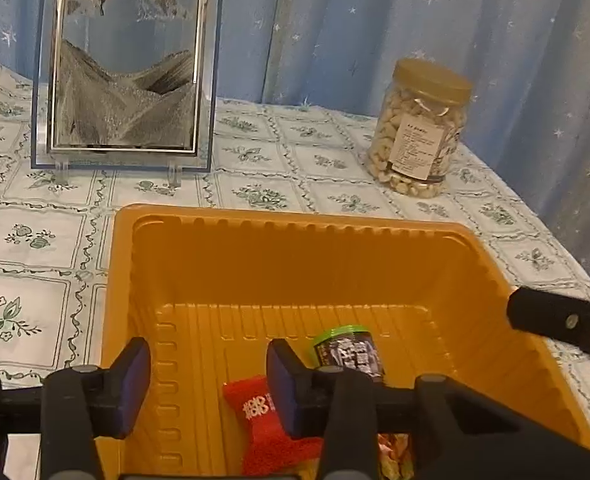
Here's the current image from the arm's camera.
Query: What's the as-the-crow-flies distance from point (512, 135) to point (198, 329) in centimeters?
Result: 88.3 cm.
Query: Is point (158, 453) in excess of 46 cm from the lens? Write 1 for yes and 0 for no.
Result: 0
Query: What is the depth value of point (512, 135) in centimeters?
Result: 93.8 cm.
